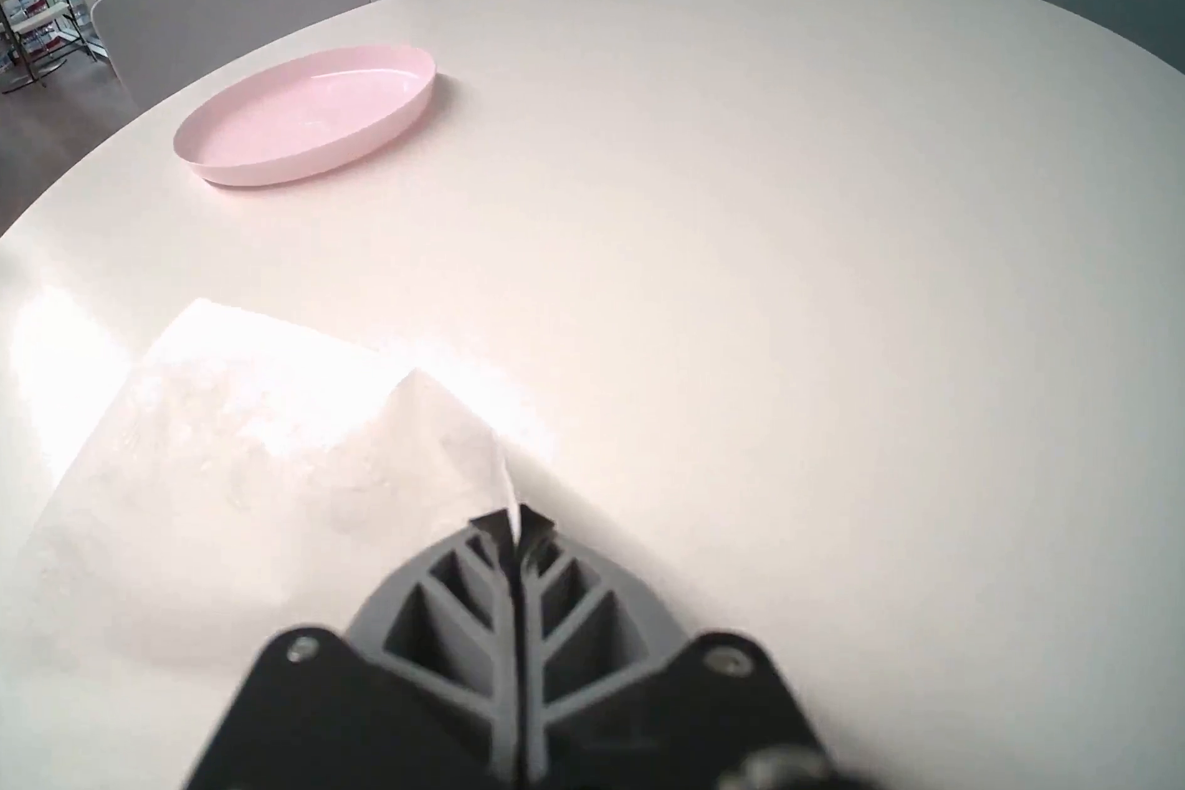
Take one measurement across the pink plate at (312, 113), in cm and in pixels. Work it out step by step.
True span ≈ 18.3 cm
Edge pixels: (180, 156), (435, 75)
Span in pixels = √((435 − 180)² + (156 − 75)²) = 268 px
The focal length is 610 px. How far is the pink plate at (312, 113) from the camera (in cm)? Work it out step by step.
Distance from the camera = focal length × true span ÷ span in pixels = 610 × 18.3 ÷ 268 = 41.7 cm
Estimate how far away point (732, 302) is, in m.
0.230
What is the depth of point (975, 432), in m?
0.175
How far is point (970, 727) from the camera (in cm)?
12.1
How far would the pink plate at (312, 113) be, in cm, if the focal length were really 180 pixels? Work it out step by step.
Distance from the camera = focal length × true span ÷ span in pixels = 180 × 18.3 ÷ 268 = 12.3 cm
